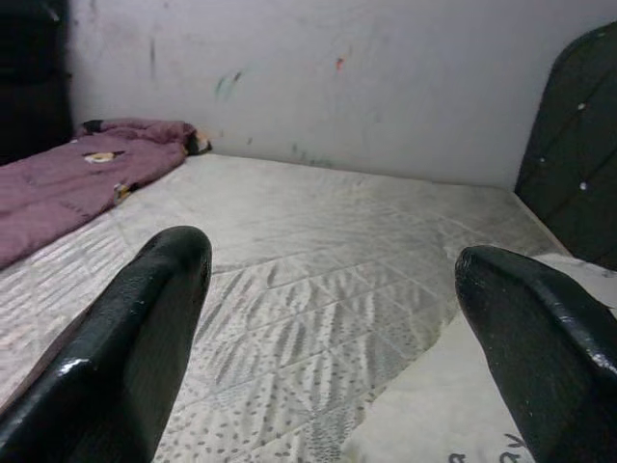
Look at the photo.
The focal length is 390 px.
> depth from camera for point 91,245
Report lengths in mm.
867
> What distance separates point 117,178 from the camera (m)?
1.158
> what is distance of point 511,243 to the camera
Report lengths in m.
1.035
